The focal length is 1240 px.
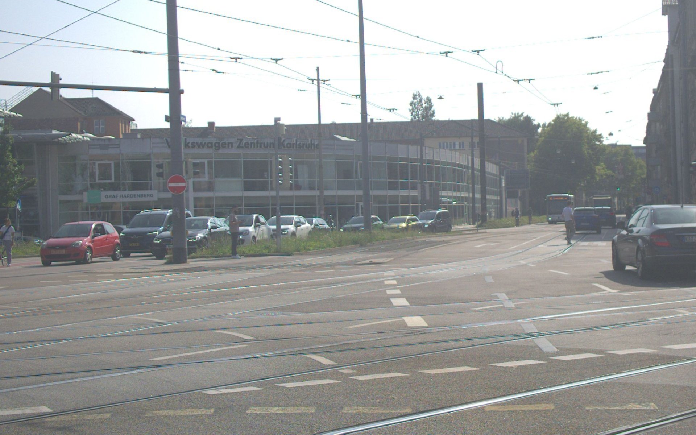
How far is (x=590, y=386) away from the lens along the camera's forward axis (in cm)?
1031

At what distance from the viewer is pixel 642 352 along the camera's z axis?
12.4m

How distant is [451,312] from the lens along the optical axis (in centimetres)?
1784

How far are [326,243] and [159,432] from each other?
3988 centimetres

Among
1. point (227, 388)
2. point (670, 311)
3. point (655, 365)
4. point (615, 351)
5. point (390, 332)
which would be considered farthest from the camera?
point (670, 311)

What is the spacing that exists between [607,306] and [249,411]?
34.8 ft

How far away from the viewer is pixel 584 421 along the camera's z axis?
8434mm

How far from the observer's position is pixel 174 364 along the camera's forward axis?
12.3 metres

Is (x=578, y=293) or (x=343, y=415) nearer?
(x=343, y=415)

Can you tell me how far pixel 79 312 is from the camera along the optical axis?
2003 centimetres

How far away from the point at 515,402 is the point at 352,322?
7.27m

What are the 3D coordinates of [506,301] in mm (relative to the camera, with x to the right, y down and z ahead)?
(2571, 1394, 19851)

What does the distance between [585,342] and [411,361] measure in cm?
232

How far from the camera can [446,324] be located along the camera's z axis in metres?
15.9

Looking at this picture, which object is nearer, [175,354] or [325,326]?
[175,354]

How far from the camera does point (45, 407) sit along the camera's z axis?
9559 millimetres

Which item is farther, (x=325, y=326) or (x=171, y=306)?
(x=171, y=306)

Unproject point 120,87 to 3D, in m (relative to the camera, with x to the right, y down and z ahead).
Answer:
(-7.05, -3.89, 38.86)

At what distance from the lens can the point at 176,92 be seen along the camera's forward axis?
38623 mm

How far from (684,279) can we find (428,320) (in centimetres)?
937

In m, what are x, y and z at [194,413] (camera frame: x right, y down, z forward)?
(-1.13, 1.48, 9.23)

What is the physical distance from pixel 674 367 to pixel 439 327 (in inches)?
177

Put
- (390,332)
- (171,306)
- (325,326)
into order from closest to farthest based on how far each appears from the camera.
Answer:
(390,332)
(325,326)
(171,306)
